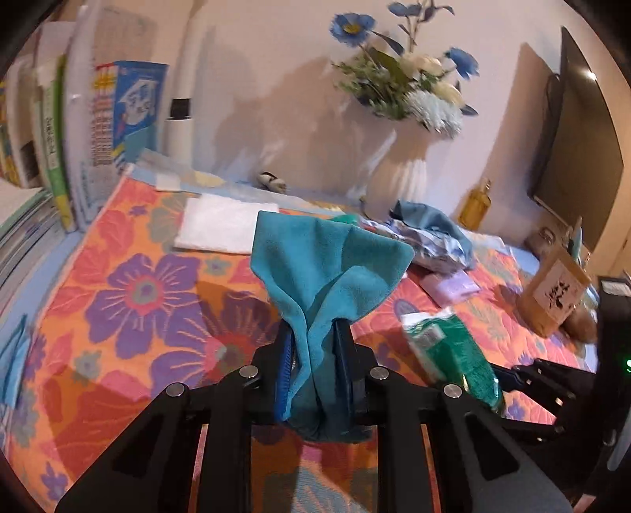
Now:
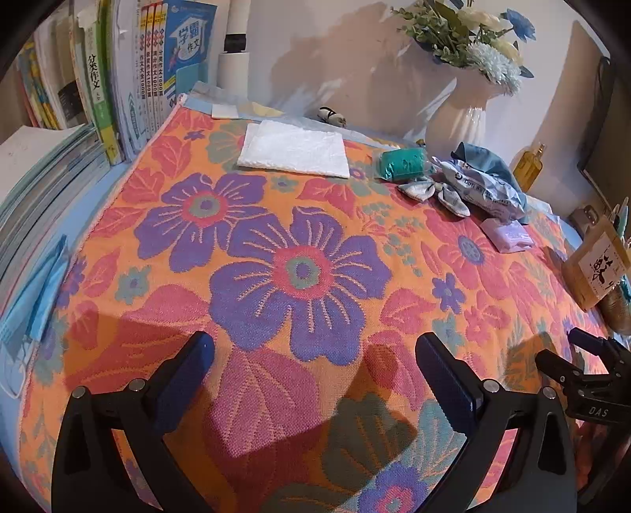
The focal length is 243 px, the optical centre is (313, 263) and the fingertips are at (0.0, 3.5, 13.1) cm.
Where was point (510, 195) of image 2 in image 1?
[451, 248]
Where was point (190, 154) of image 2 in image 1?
[133, 231]
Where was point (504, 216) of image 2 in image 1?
[445, 270]
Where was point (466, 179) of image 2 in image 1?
[403, 239]
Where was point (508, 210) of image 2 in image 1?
[448, 265]
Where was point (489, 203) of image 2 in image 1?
[428, 260]
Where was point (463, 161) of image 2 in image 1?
[400, 220]
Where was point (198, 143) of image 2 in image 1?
[141, 220]
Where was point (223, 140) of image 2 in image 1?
[164, 217]
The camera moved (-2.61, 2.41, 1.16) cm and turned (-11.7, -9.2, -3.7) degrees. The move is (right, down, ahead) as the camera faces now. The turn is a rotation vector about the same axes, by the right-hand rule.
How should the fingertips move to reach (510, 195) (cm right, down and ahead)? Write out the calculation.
In image 1: (451, 248)
Lens distortion: too large to triangulate
Depth ≈ 19.6 cm
Right of the camera ≈ 22.1 cm
Down from the camera ≈ -7.5 cm
From the fingertips = (right, down, depth) − fingertips = (22.1, -7.5, 19.6) − (0.0, 3.5, 13.1) = (22.1, -11.0, 6.5) cm
Would the fingertips close on that exact spot? no
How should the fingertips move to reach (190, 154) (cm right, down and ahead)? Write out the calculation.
In image 1: (133, 231)
Lens distortion: too large to triangulate
Depth ≈ 20.5 cm
Right of the camera ≈ -12.4 cm
Down from the camera ≈ -11.0 cm
From the fingertips = (right, down, depth) − fingertips = (-12.4, -11.0, 20.5) − (0.0, 3.5, 13.1) = (-12.4, -14.5, 7.4) cm
Would the fingertips close on that exact spot? no
